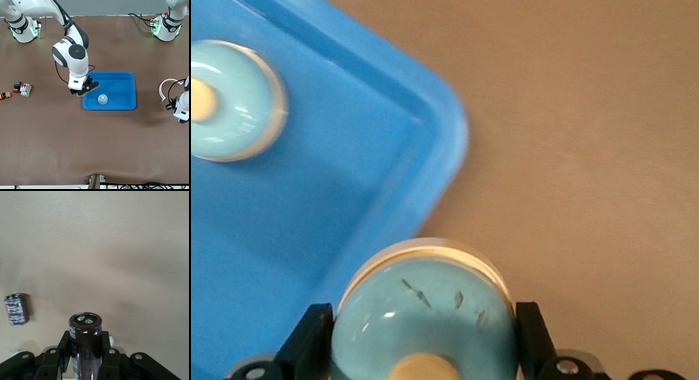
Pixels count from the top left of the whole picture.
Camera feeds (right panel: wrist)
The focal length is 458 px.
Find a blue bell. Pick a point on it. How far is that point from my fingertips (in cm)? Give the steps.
Where the fingertips would meet: at (423, 321), depth ~ 16.4 cm
Blue bell: at (425, 336), depth ~ 12.2 cm
Ahead = object depth - fingertip depth = 12.2 - 16.4 = -4.2 cm
Right of the fingertips ~ 0.3 cm
Down from the fingertips ~ -1.1 cm
Distance = sqrt(ahead**2 + right**2 + down**2) = sqrt((-4.2)**2 + 0.3**2 + (-1.1)**2) = 4.4 cm
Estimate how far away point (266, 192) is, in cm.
25.7
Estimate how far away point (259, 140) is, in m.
0.235
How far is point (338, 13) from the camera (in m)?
0.225
